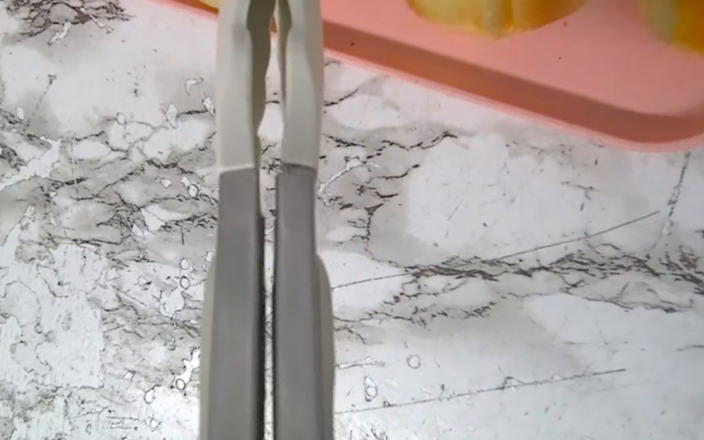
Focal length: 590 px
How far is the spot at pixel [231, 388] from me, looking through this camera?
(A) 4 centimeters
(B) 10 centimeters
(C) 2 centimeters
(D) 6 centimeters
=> (B) 10 centimeters
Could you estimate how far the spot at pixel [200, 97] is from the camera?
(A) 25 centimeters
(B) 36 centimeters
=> (A) 25 centimeters
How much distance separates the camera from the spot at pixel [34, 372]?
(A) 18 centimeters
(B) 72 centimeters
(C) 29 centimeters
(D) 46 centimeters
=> (C) 29 centimeters
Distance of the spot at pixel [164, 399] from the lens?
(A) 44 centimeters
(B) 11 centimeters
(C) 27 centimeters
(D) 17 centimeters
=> (C) 27 centimeters
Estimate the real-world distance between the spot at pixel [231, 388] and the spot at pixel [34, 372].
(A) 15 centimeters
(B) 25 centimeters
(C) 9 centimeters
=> (B) 25 centimeters
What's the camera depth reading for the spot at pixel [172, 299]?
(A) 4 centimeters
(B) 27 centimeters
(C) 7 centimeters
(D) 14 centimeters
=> (B) 27 centimeters
